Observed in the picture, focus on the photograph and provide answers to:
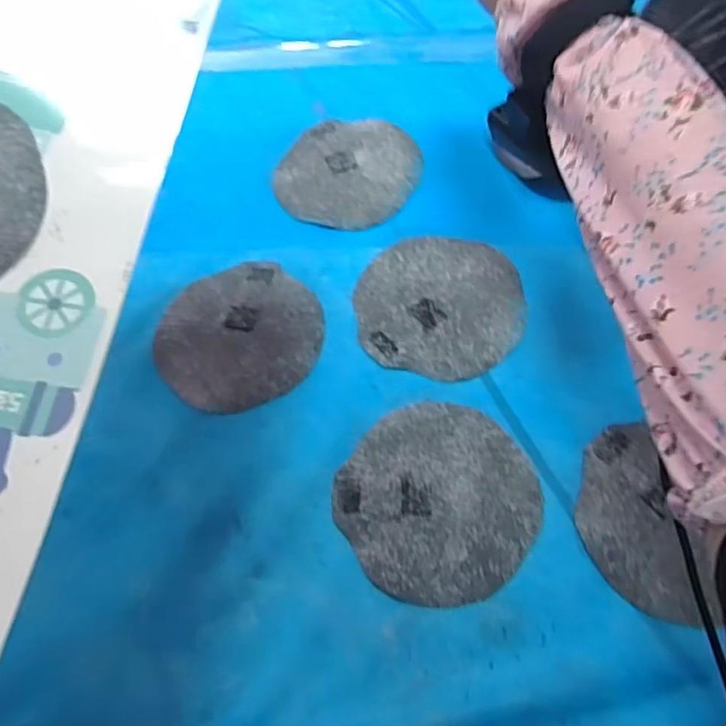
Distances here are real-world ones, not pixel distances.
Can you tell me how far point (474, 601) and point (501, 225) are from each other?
331 mm

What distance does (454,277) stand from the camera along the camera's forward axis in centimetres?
54.0

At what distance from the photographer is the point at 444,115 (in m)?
0.631

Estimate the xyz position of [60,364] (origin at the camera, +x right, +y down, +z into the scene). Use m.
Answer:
(-0.159, 0.001, 0.315)

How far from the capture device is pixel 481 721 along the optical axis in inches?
14.35

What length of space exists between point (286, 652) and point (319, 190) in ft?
1.382

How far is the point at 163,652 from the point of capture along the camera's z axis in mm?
410

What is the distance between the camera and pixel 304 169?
61.7 centimetres

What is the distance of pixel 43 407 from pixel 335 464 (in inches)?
8.62

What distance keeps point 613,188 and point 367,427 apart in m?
0.254

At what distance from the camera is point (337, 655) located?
40.1 cm

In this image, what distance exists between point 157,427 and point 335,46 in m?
0.512

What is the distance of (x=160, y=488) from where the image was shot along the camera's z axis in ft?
1.527

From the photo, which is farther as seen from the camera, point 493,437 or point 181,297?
point 181,297

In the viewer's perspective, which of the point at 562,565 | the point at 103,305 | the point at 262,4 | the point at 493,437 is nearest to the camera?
the point at 103,305

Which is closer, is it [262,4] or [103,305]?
[103,305]

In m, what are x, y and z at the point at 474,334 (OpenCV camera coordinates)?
(0.095, -0.024, 0.511)

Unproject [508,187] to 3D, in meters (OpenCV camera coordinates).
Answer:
(0.138, -0.166, 0.572)

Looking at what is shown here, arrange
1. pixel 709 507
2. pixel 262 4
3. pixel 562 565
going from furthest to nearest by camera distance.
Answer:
1. pixel 262 4
2. pixel 562 565
3. pixel 709 507

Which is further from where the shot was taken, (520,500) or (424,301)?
(424,301)

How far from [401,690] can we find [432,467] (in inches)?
6.05

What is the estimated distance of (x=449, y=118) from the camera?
627mm

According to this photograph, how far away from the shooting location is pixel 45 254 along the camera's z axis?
33.5cm
